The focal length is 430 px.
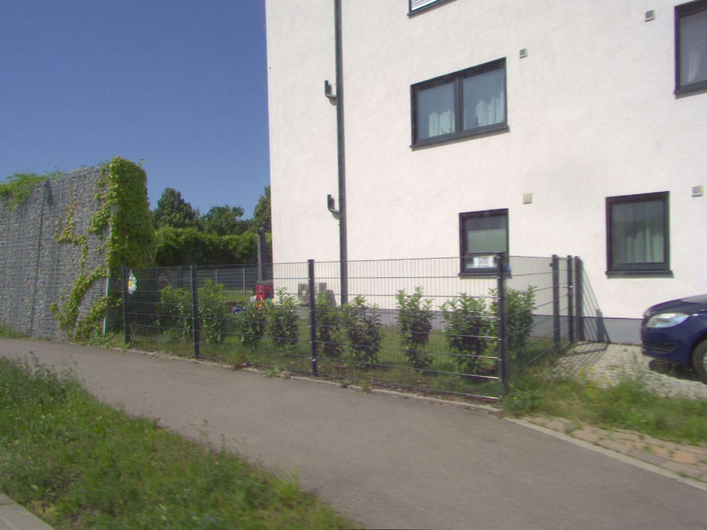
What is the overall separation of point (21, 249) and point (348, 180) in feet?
28.5

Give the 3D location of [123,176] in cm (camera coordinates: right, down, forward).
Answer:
(-480, -178, 945)

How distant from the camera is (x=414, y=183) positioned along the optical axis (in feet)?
31.8

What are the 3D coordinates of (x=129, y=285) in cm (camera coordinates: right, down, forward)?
(-418, 38, 842)

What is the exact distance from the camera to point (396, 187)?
32.8 ft

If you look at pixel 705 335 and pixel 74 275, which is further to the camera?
pixel 74 275

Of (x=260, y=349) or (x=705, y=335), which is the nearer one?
(x=705, y=335)

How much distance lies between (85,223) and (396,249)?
22.5 feet

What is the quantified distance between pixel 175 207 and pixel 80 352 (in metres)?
54.4

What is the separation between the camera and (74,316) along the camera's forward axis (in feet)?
32.3

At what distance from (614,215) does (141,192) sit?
31.1 ft

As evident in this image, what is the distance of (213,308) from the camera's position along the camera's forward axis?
303 inches

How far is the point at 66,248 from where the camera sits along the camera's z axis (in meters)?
10.4

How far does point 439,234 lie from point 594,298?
3317 mm

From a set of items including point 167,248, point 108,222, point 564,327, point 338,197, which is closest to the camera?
point 564,327

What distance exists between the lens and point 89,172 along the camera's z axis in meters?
10.0

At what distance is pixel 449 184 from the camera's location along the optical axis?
30.2 feet

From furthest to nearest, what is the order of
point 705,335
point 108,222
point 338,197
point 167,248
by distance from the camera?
point 167,248 → point 338,197 → point 108,222 → point 705,335

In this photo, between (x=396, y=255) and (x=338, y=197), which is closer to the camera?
(x=396, y=255)

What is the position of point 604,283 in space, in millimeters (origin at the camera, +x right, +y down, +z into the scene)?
(4420, 317, 7348)

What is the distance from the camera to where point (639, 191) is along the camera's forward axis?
704cm

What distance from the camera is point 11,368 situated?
5385mm

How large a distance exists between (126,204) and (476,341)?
7965 mm
